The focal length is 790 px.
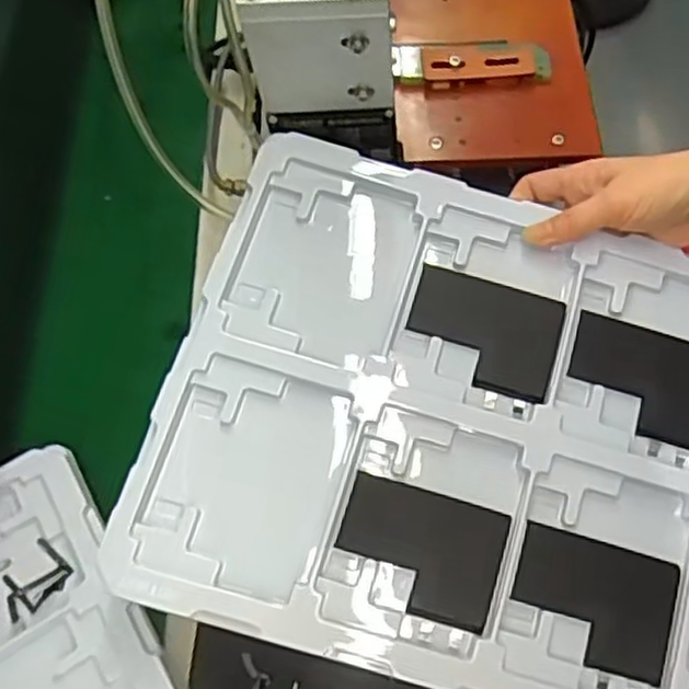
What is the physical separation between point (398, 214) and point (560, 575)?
231 millimetres

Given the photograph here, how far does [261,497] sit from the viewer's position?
441 mm

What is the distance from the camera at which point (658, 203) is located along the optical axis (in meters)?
0.423

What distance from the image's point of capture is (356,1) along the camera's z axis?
1.344ft

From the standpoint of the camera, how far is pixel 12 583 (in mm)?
504

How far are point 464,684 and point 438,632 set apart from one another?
0.093 feet

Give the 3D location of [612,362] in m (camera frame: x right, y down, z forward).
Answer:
(0.160, 0.010, 0.453)

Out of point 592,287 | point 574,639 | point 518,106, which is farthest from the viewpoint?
point 518,106

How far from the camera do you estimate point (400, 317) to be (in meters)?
0.462

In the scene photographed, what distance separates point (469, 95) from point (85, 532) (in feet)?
1.244

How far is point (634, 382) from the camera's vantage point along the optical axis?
44.8 centimetres

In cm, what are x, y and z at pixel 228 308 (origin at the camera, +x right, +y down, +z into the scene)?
(-6.4, -2.1, 46.2)

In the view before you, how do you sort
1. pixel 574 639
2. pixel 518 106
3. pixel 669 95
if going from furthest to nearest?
pixel 669 95, pixel 518 106, pixel 574 639

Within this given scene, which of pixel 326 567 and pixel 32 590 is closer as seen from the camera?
pixel 326 567

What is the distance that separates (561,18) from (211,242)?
1.034 feet

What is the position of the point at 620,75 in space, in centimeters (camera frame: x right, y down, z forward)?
(70.3, -68.7, 190.8)

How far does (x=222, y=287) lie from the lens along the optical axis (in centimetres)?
46.8

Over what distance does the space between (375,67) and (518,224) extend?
0.126 meters

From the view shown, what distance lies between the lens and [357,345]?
0.460 m

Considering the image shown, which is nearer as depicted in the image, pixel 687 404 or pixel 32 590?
pixel 687 404

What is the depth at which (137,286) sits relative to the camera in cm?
65.4

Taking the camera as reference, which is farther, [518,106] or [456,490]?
[518,106]

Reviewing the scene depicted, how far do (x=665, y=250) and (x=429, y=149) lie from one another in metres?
0.172
